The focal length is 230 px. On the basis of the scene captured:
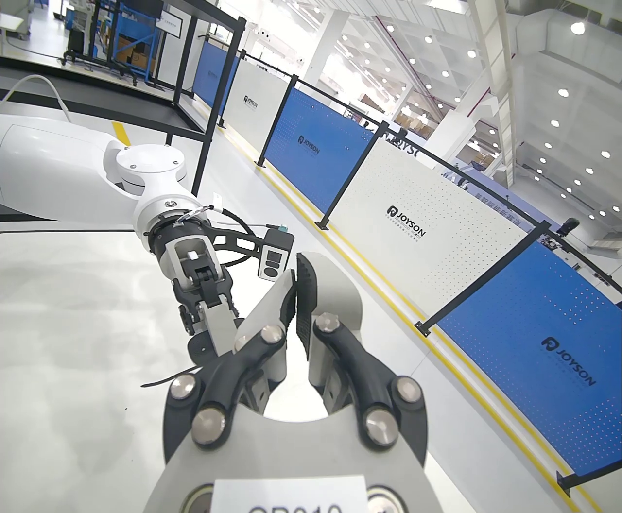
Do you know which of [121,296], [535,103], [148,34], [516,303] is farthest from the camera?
[535,103]

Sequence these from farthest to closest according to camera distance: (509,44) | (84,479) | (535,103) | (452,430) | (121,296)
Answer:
(535,103) > (509,44) > (452,430) > (121,296) > (84,479)

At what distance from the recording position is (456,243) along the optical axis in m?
1.611

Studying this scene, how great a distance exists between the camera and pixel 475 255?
1.565 m

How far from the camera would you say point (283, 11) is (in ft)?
14.814

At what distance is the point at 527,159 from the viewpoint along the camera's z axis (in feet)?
21.061

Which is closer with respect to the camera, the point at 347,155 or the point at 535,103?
the point at 347,155

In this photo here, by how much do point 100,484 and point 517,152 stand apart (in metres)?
9.741

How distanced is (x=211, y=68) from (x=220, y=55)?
0.208 metres

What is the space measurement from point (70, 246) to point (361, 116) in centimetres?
199.9

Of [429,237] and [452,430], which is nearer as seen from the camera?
[452,430]

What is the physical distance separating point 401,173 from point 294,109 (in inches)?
45.15

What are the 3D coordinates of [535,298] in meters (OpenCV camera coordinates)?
(1.561, 0.298, 1.470)

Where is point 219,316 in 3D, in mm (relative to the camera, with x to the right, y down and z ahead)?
(-73, 56, 211)

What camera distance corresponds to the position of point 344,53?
525.3 cm

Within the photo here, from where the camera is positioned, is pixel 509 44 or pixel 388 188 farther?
pixel 509 44

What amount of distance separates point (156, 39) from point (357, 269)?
309.0 centimetres

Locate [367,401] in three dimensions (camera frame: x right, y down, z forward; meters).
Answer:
(0.020, 0.045, 0.070)

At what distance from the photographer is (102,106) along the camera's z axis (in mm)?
562

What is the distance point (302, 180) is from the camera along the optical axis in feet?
7.067

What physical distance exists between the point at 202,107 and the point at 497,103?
6.468 metres

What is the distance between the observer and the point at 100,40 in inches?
80.34

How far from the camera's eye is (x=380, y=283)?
6.418ft
